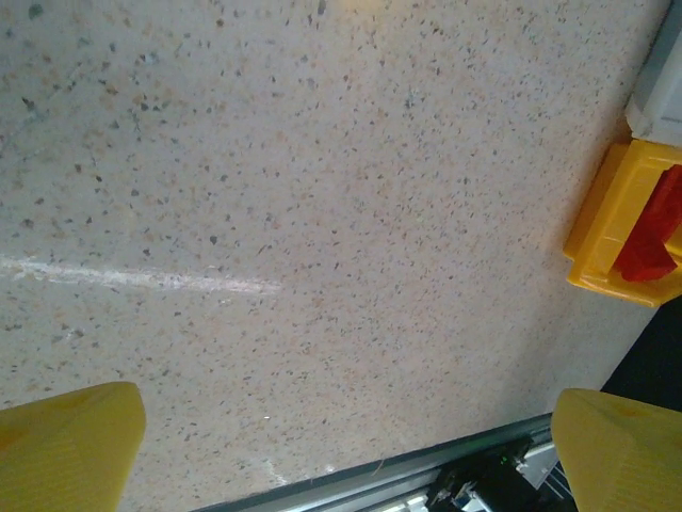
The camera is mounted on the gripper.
> From this vantage point, how far off is the surface at 359,321, in cm? Digits only.
26.6
> Find the difference in distance from the camera, the surface at 319,418 versus the surface at 140,114. I need it in cm. Digits only.
14.7
> How far is the surface at 319,418 away from the surface at 359,321, in cm? Digits only.
8.3
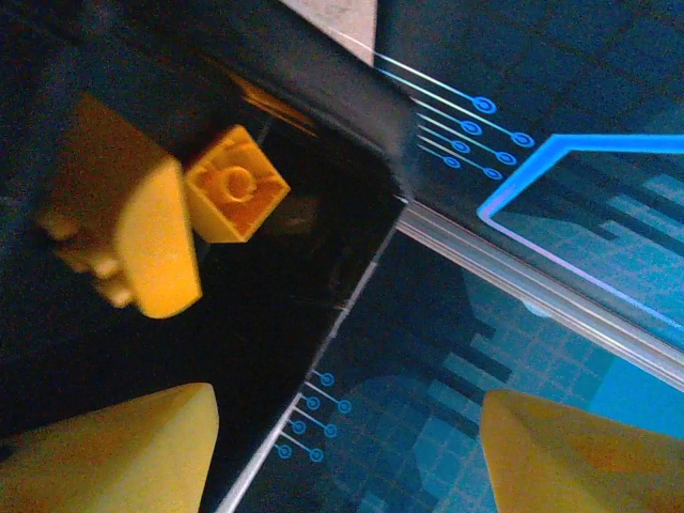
> From this vantage point, how far off is the surface at 519,35, in cm? Digits only.
23.3
> Find the difference in distance from the camera, the surface at 576,46 versus the surface at 136,106. I need it in cm. Digits only.
10.9
> How far is the surface at 154,264 away from the surface at 576,46, in cm? Digits only.
23.7
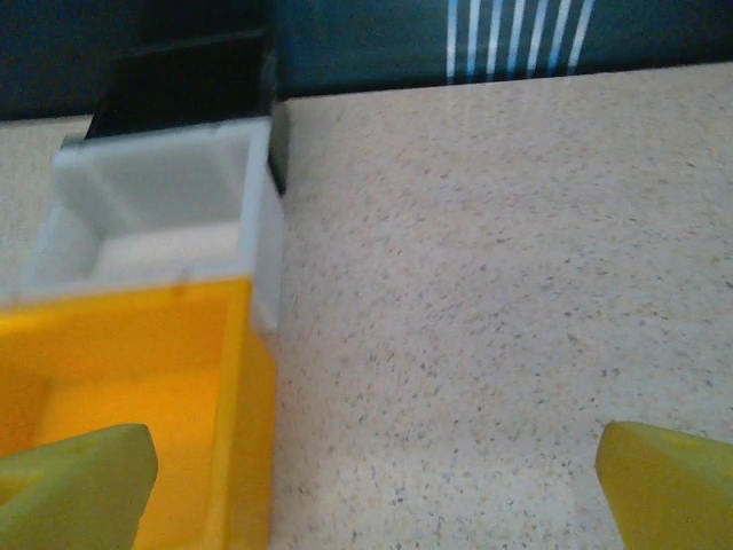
> From this vantage point, how far off is the surface at 282,264, in cm? Digits only.
31.4
> Find the difference in distance from the camera, the surface at 95,261 versus the surface at 85,323. I need it in cm. Digits only.
11.6
> How far is the surface at 85,323 away from the surface at 282,264, in cm? Digits only.
12.7
